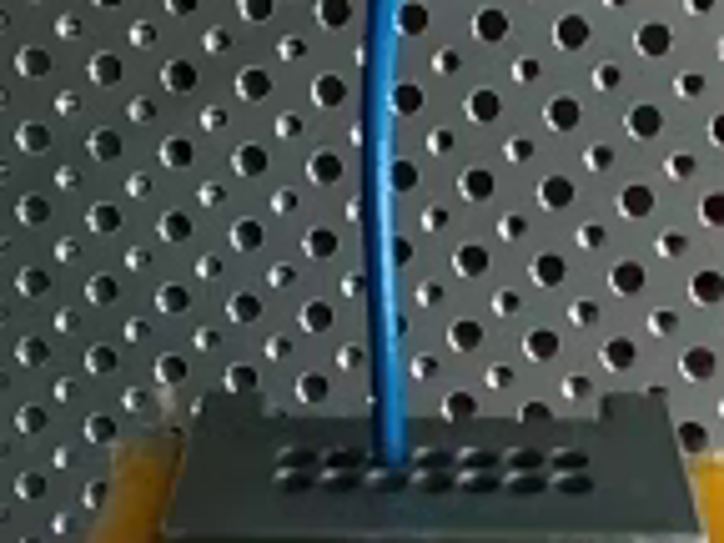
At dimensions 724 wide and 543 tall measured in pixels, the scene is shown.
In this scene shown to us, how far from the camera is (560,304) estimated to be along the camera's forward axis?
1.261ft

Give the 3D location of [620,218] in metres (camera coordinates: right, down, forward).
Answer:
(0.065, -0.013, 0.376)

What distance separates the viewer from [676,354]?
381 millimetres

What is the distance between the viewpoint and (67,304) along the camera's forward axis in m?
0.415

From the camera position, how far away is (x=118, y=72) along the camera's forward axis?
0.400 meters

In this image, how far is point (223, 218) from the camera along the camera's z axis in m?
0.399

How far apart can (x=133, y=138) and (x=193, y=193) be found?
2.1cm

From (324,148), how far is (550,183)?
59mm

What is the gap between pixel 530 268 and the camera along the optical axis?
384 millimetres

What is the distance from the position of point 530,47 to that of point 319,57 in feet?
0.175

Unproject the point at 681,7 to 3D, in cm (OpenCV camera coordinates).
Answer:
(7.6, -6.3, 36.0)

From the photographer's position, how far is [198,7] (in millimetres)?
387

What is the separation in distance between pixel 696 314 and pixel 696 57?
0.064 metres

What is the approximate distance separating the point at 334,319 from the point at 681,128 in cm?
10.3

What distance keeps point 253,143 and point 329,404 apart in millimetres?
73

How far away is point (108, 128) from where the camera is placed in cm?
40.0

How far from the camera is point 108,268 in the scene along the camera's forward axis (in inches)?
16.14

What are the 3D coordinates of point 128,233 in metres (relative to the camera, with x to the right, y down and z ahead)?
(-0.062, -0.010, 0.406)
